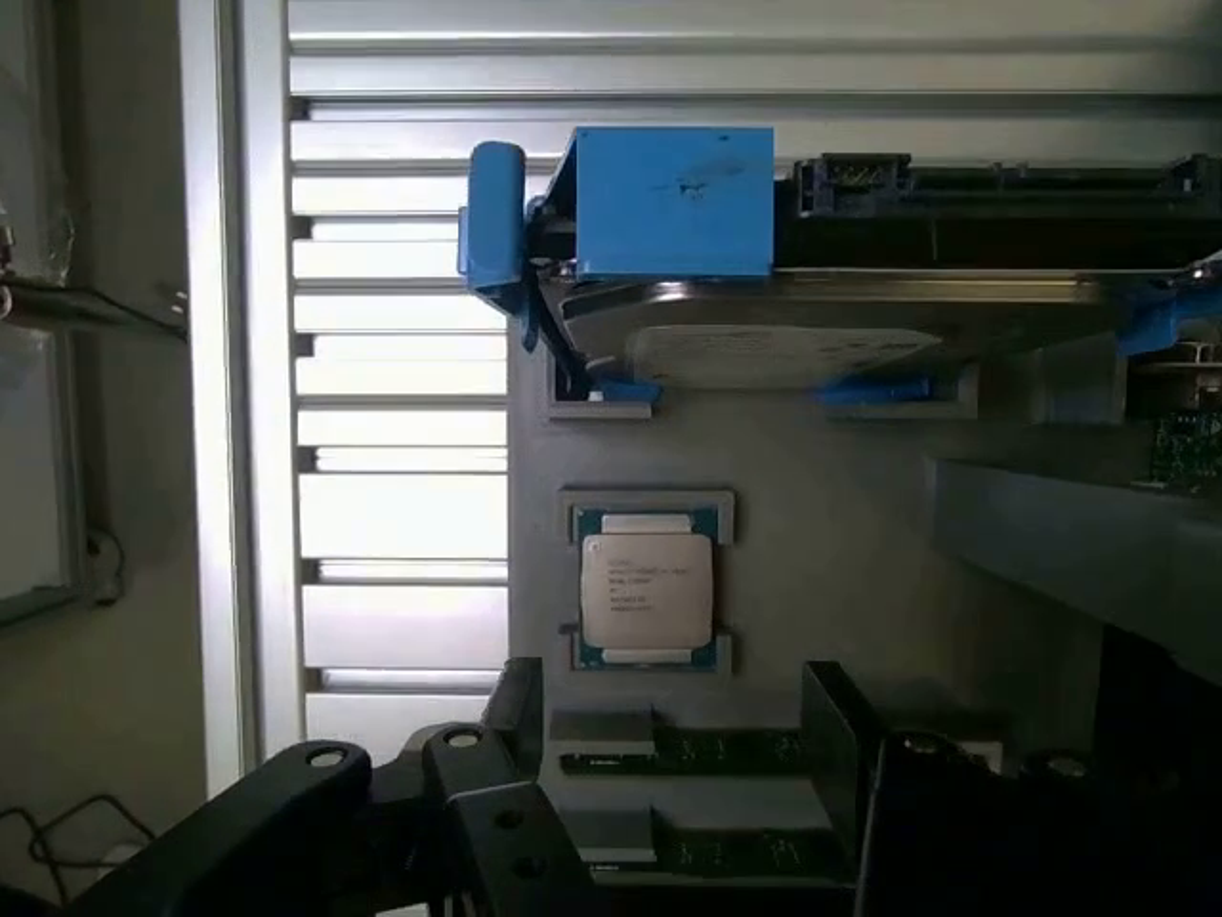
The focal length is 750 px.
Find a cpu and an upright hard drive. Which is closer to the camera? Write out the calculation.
Cpu: at (648, 593), depth ≈ 24.3 cm
Upright hard drive: at (764, 342), depth ≈ 14.7 cm
Comparison: 14.7 < 24.3
Closer to the camera: upright hard drive
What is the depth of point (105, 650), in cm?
112.0
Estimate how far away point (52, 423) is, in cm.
99.4
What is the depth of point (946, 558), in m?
0.252
